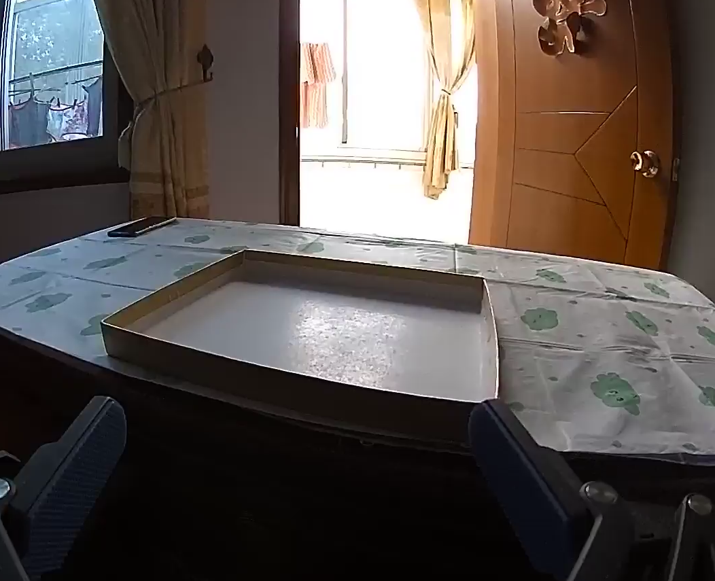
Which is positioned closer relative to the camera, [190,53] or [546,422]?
[546,422]

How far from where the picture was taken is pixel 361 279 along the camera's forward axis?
0.442m

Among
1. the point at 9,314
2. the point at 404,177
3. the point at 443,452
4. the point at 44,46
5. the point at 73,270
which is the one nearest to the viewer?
the point at 443,452

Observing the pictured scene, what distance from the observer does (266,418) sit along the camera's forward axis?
0.224 meters

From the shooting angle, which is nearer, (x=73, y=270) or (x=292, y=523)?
(x=292, y=523)

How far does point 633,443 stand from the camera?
19.9 centimetres

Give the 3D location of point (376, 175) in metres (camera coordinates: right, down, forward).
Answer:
(0.127, -0.689, 2.444)

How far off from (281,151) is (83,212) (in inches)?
24.81

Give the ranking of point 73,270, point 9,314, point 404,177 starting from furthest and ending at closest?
point 404,177
point 73,270
point 9,314

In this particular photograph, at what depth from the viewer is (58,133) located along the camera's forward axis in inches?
41.44

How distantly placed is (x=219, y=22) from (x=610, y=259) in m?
1.221

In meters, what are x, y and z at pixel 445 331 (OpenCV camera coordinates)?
(0.074, 0.034, 0.343)

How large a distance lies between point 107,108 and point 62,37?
0.389 m

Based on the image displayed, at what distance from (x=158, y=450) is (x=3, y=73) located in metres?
1.557

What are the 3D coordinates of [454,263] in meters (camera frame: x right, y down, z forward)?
(0.132, -0.035, 0.556)

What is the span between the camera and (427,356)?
0.302 meters

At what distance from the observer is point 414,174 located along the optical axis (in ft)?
8.124

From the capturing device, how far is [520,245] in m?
1.221

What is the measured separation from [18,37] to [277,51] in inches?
38.70

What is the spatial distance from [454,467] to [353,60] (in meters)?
2.536

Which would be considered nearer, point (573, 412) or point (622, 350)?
point (573, 412)

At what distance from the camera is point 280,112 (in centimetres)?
112.6

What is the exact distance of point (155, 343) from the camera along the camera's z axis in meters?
0.242
